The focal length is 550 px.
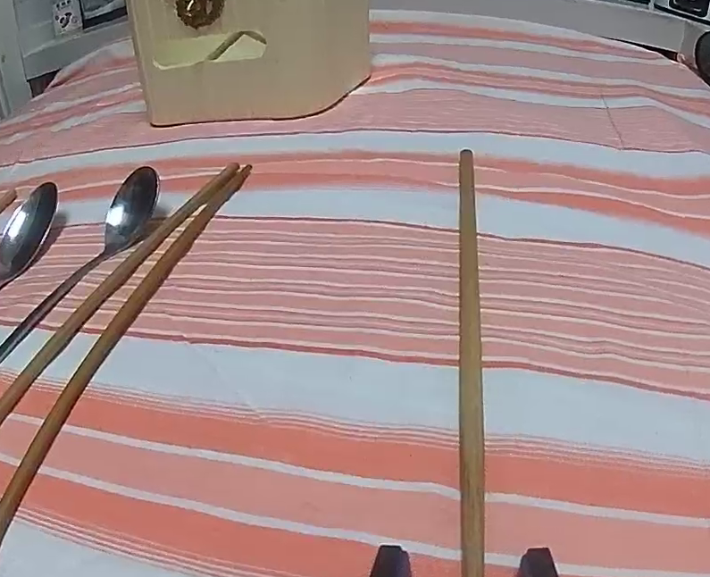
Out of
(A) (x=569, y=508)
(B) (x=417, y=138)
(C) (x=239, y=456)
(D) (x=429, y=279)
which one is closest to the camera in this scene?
(A) (x=569, y=508)

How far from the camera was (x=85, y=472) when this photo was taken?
15.1 cm

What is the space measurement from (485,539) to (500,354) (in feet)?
0.216

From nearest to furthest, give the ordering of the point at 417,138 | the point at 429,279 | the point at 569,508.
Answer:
the point at 569,508, the point at 429,279, the point at 417,138

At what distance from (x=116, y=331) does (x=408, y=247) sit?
0.395ft

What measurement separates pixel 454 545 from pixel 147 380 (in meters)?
0.118

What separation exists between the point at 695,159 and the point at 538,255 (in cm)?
15.2

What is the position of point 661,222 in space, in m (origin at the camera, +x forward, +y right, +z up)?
(0.229, 0.140, 0.037)

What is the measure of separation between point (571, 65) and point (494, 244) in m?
0.339

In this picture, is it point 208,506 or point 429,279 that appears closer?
point 208,506

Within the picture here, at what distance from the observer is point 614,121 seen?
1.073ft

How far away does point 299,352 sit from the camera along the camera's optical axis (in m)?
0.182

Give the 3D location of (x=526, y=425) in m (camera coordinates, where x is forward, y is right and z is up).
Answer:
(0.147, 0.048, -0.038)

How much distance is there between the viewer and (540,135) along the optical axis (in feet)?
1.020

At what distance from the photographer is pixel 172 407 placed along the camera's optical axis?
169 mm

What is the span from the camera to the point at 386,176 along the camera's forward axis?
278 mm

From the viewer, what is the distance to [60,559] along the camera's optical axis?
0.127 meters

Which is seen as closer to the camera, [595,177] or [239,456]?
[239,456]

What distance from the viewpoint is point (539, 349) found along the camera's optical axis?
17.0cm

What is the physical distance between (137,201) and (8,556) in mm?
174

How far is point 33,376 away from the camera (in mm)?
189

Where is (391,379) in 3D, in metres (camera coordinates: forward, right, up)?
(0.167, 0.011, -0.028)

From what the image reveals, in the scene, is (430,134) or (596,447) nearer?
(596,447)
